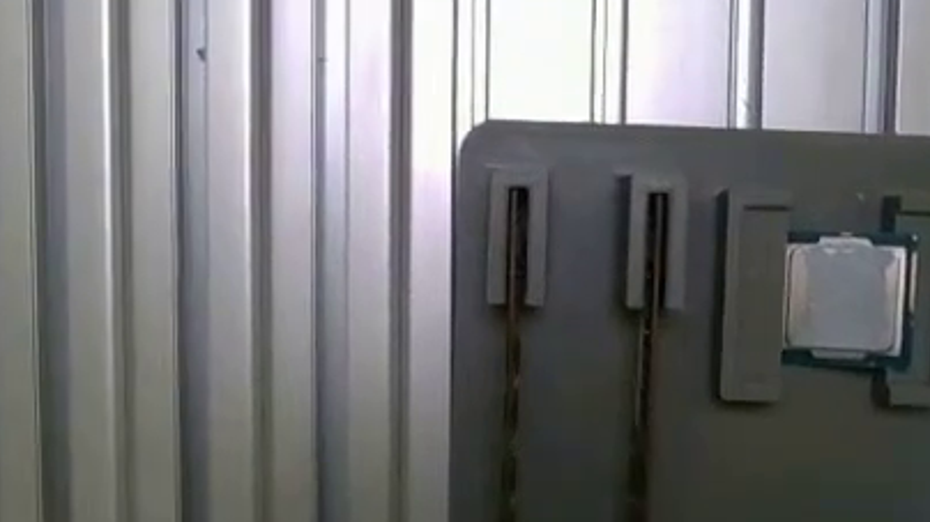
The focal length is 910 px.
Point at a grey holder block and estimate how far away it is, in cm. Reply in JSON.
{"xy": [758, 215], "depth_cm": 24.6}
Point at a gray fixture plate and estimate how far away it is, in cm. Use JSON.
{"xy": [839, 509], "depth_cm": 26.0}
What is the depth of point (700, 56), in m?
0.258
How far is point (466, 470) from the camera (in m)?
0.258
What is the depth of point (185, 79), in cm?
25.5
